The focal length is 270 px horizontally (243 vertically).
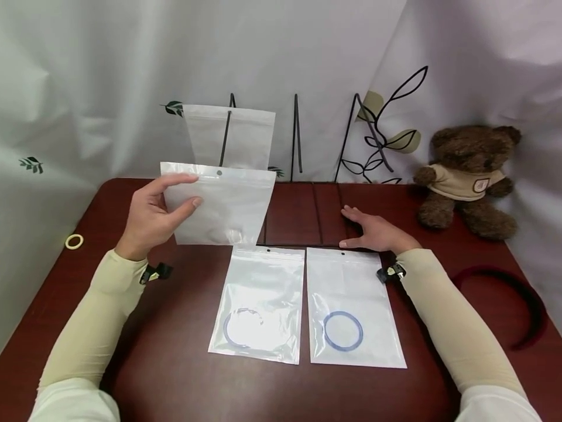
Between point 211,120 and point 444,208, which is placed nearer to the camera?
point 211,120

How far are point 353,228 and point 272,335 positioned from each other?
0.328m

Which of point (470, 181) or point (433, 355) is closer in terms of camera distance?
point (433, 355)

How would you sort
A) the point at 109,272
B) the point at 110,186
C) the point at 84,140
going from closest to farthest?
1. the point at 109,272
2. the point at 84,140
3. the point at 110,186

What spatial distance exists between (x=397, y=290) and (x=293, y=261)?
0.215m

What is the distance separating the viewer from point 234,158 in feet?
1.903

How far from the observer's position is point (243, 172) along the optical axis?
15.01 inches

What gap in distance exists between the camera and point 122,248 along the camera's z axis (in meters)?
0.373

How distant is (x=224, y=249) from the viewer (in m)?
0.591

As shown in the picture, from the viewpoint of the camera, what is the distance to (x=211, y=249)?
1.936ft

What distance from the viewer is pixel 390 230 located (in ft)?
1.784

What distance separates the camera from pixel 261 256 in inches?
23.31

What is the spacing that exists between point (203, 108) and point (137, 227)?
25.3 cm

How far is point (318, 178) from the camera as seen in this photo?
732 mm

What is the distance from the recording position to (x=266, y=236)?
0.633 m

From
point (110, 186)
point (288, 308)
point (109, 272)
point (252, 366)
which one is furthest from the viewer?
point (110, 186)

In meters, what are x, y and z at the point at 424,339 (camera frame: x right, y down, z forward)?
(0.256, 0.255, 0.501)

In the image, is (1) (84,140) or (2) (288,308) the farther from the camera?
(1) (84,140)

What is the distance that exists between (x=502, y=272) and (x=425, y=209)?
0.190 meters

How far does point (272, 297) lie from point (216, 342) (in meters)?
0.135

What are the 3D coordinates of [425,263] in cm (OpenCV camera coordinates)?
(25.1, 10.2, 48.7)

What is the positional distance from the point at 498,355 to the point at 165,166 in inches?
21.98

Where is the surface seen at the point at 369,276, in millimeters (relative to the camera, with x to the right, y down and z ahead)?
(183, 151, 573)
